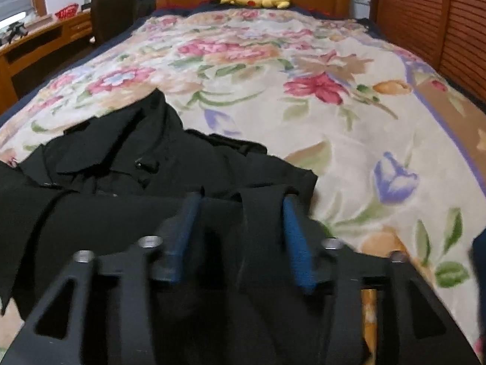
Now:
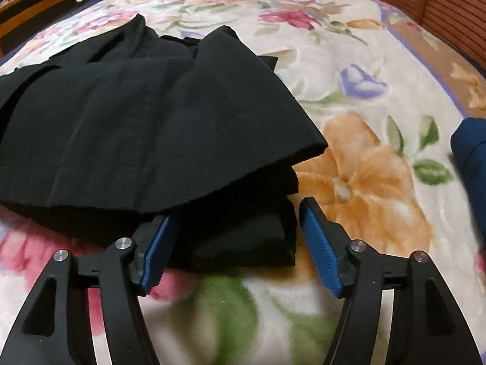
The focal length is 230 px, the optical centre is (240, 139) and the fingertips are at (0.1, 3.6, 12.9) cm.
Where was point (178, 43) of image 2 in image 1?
[205, 144]
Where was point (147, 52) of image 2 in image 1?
[172, 149]
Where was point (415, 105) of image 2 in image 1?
[444, 198]
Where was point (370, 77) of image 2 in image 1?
[402, 168]
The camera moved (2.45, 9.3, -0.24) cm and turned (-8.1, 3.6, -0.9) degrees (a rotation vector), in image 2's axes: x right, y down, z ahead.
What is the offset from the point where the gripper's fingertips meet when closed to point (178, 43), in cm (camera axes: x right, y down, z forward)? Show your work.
Same point in image 1: (205, 144)
Lens distortion: too large to triangulate
Estimated depth ≈ 27.9 cm
Right of the camera ≈ -8.3 cm
Down from the camera ≈ -12.8 cm
From the fingertips = (right, down, depth) − fingertips = (-8.3, -12.8, 27.9) − (0.1, 3.6, 12.9) = (-8.4, -16.4, 15.0) cm
Between the fingers? no
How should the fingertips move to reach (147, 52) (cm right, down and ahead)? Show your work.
Same point in image 1: (172, 149)
Lens distortion: too large to triangulate
Estimated depth ≈ 27.8 cm
Right of the camera ≈ -12.5 cm
Down from the camera ≈ -11.8 cm
From the fingertips = (right, down, depth) − fingertips = (-12.5, -11.8, 27.8) − (0.1, 3.6, 12.9) = (-12.6, -15.4, 14.9) cm
Between the fingers? no
